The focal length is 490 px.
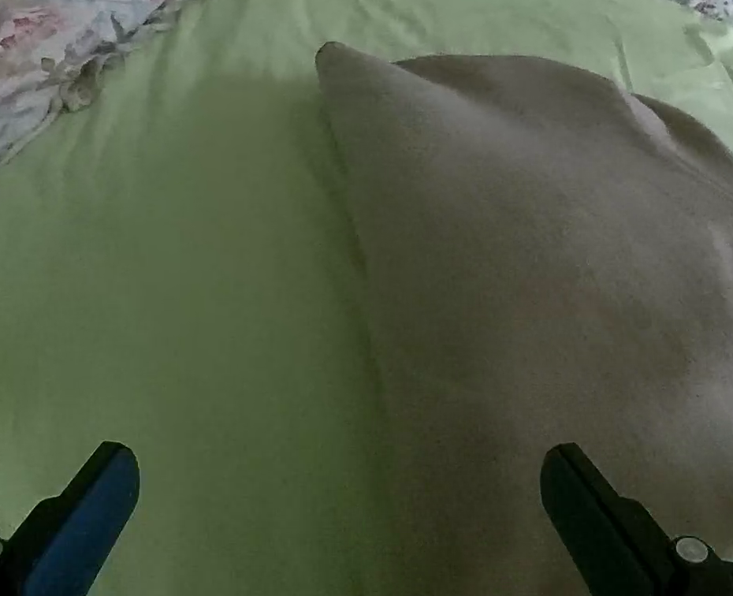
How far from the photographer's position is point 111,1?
34.6 cm

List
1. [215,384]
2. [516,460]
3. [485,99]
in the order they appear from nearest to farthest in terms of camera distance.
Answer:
1. [516,460]
2. [215,384]
3. [485,99]

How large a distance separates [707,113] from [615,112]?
0.21m

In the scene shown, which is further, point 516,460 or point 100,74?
point 100,74

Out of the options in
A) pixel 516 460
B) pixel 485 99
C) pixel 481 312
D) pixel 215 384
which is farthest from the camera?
pixel 485 99

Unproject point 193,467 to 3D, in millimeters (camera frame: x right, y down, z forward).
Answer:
(-69, 68, 179)

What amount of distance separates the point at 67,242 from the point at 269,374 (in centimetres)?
16.4

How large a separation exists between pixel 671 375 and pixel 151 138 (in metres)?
0.34

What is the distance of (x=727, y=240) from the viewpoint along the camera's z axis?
18.4 centimetres

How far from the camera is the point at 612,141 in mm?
223

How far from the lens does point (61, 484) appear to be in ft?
0.56

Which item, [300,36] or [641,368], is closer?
[641,368]

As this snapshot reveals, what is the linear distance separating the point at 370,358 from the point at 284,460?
58mm

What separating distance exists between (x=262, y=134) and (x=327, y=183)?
0.07 meters

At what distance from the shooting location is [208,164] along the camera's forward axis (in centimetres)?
29.1

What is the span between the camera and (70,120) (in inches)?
13.19

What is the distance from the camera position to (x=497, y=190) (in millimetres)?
179

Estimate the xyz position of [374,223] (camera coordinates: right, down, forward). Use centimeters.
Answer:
(0.3, -3.0, 19.2)

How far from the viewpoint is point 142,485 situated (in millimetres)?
173

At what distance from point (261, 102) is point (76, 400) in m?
0.24

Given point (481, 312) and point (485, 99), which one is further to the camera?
point (485, 99)

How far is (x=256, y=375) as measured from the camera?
204mm

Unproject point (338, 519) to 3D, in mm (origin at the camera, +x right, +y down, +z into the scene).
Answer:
(-10, 82, 168)
